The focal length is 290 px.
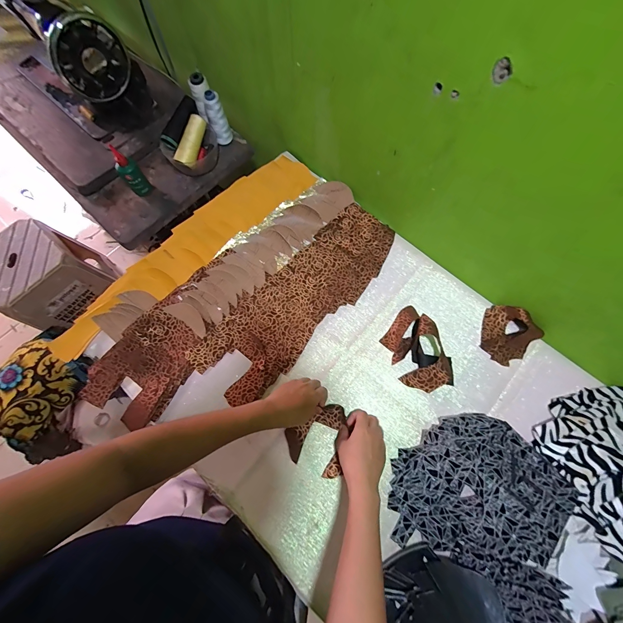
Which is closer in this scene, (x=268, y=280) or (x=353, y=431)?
(x=353, y=431)

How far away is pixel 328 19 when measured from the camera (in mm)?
411

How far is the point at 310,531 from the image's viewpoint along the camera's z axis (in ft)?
1.573

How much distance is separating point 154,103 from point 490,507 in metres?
1.136

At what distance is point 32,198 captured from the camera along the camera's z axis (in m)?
1.719

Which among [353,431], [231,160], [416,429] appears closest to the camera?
[353,431]

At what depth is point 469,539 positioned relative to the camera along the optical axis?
1.502 ft

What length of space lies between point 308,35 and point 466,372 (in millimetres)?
631

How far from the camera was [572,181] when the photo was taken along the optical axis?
13.65 inches

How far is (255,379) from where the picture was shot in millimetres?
550

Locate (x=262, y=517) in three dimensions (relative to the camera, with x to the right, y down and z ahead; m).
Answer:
(-0.080, 0.337, 0.483)

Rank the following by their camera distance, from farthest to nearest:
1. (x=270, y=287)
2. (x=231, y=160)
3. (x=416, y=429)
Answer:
1. (x=231, y=160)
2. (x=270, y=287)
3. (x=416, y=429)

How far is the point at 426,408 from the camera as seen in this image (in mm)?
532

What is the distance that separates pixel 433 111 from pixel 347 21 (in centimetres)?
16.6

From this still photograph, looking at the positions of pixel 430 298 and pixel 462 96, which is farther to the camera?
pixel 430 298

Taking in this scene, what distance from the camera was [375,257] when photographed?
626 millimetres

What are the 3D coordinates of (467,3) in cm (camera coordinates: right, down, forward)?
(16.4, -32.5, 31.2)

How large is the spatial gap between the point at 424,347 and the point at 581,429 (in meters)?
0.274

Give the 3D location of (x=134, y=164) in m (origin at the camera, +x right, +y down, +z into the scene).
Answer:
(-0.377, -0.313, 0.628)

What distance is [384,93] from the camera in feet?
1.444

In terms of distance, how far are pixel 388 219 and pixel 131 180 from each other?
1.850 feet

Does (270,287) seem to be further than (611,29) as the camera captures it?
Yes

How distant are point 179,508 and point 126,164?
0.667m
